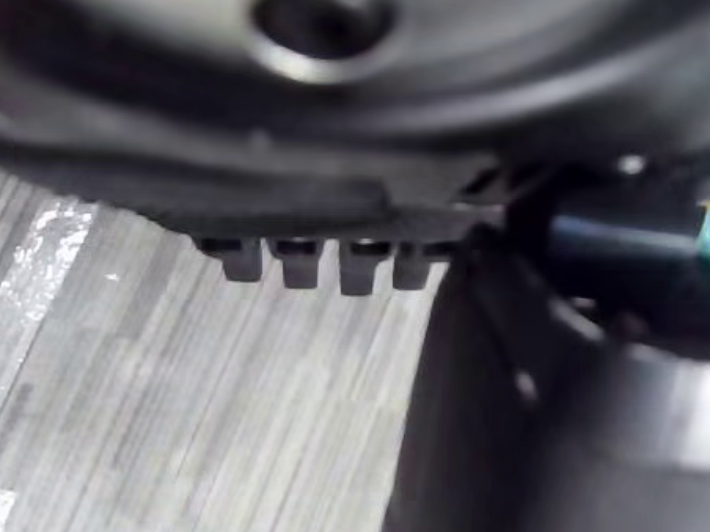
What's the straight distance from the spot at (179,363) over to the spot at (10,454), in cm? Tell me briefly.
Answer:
Going straight from the spot at (179,363) to the spot at (10,454) covers 25.2cm.
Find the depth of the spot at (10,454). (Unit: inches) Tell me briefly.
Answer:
Measured from the camera, the spot at (10,454) is 24.3in away.
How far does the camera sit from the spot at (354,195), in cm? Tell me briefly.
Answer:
The spot at (354,195) appears at a camera distance of 5.8cm.
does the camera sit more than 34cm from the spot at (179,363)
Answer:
Yep
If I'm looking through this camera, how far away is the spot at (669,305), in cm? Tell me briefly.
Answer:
The camera is separated from the spot at (669,305) by 4.6cm.
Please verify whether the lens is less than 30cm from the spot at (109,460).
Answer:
Nope
